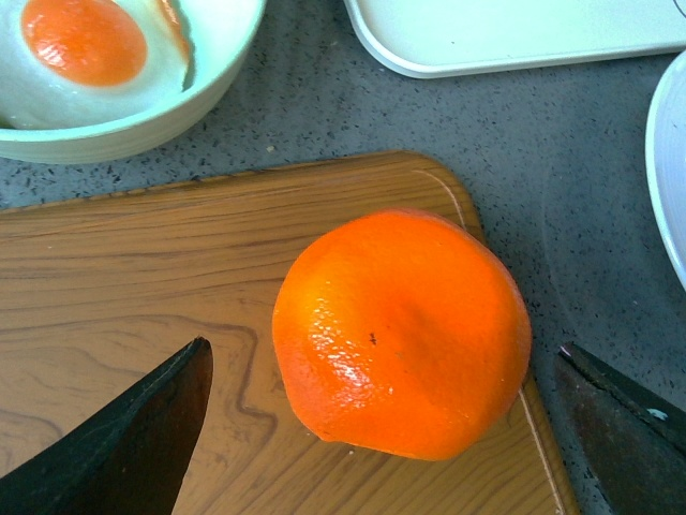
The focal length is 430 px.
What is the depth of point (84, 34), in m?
0.15
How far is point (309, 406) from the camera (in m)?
0.11
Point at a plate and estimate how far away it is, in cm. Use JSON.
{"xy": [666, 131], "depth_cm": 20.6}
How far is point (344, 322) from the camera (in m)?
0.10
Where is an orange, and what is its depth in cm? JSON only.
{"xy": [401, 327], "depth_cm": 10.4}
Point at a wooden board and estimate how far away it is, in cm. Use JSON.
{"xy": [113, 279], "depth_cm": 14.8}
